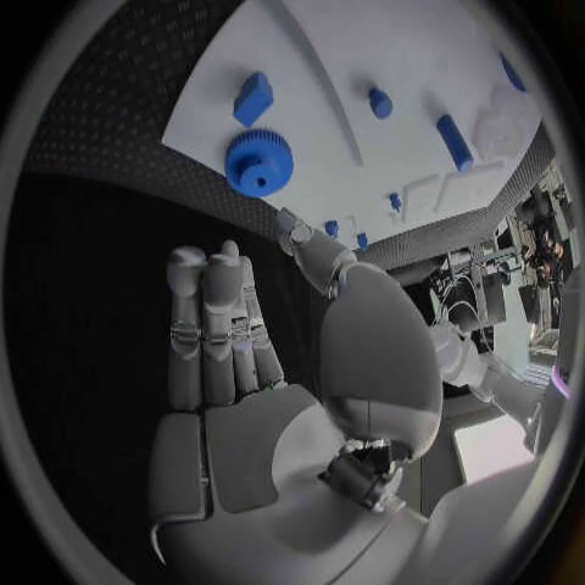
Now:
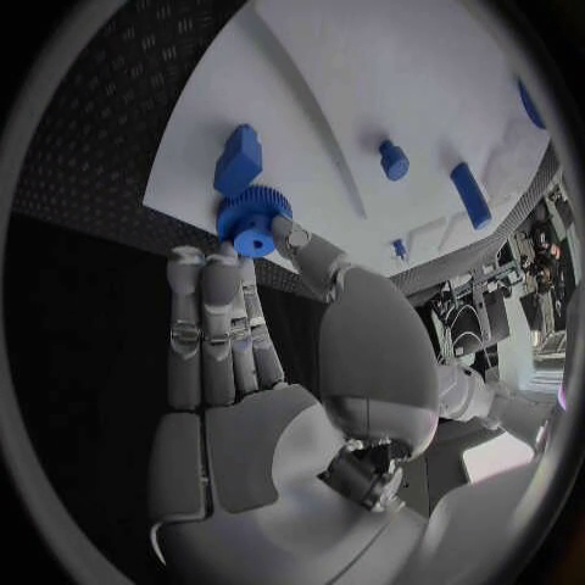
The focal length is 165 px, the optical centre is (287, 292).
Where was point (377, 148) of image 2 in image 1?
[367, 92]
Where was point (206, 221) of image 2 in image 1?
[216, 160]
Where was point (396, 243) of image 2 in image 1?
[392, 196]
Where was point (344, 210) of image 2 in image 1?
[341, 155]
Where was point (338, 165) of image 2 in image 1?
[335, 110]
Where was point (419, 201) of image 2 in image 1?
[411, 152]
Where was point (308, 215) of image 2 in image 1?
[309, 158]
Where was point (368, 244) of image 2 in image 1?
[365, 195]
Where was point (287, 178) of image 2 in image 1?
[291, 120]
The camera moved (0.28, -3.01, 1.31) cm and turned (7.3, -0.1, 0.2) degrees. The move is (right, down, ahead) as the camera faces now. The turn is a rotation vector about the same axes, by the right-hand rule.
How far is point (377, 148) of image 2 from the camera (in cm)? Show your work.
In image 1: (367, 92)
Lens distortion: too large to triangulate
Depth ≈ 6.7 cm
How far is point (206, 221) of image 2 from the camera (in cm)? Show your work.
In image 1: (216, 160)
Lens distortion: too large to triangulate
Depth ≈ 11.7 cm
